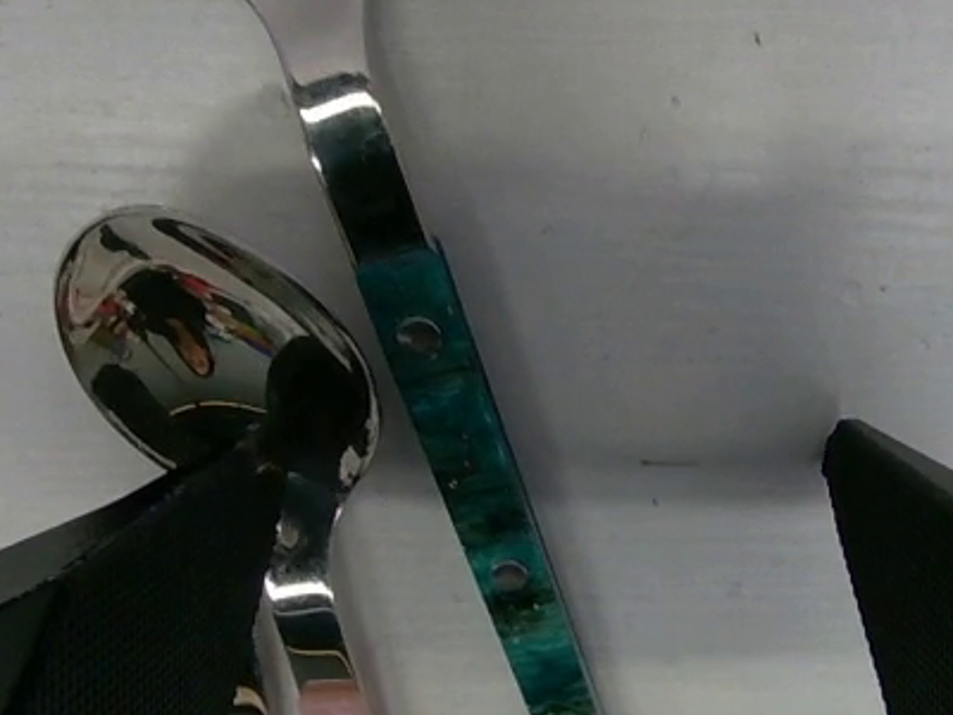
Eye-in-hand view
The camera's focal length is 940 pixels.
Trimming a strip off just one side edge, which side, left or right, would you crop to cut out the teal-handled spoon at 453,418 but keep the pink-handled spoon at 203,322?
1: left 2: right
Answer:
2: right
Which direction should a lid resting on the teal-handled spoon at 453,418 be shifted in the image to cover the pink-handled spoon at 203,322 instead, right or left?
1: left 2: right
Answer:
1: left
